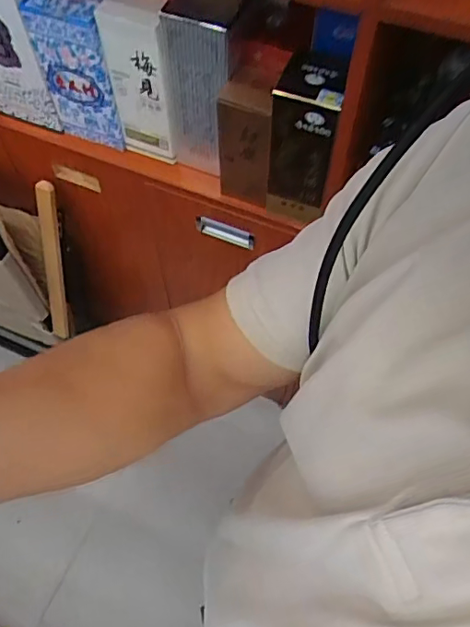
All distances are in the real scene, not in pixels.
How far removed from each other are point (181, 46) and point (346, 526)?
669 millimetres

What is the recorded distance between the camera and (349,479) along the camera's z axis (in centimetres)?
25.8

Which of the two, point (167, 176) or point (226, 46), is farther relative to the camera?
point (167, 176)

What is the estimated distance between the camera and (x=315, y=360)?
30.1 centimetres

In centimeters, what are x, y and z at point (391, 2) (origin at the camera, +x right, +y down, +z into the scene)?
(14.7, -29.2, 51.0)

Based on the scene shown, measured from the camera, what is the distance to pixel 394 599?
0.22 metres

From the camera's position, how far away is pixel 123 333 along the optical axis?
344 millimetres

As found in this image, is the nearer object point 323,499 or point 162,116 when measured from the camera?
point 323,499

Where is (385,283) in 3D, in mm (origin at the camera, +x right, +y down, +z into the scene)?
(70, -14, 257)

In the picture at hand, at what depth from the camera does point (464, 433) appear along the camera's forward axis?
20.8 centimetres

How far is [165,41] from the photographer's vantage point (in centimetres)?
72.5

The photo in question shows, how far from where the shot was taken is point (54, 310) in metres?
1.36

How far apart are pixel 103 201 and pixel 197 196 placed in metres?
0.26

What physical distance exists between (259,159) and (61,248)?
643 mm

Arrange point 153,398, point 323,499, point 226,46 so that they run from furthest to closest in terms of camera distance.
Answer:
point 226,46 → point 153,398 → point 323,499

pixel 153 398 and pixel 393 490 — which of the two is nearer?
pixel 393 490

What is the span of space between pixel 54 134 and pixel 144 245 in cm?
29.0

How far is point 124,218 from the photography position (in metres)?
1.13

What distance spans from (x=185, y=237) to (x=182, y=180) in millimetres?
149

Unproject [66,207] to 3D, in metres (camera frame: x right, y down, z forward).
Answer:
(-0.369, -0.232, 1.196)

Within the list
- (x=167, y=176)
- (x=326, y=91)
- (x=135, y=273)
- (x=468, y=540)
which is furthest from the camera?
(x=135, y=273)

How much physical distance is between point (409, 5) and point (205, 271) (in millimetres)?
685

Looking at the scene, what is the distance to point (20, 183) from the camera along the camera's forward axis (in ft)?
3.94
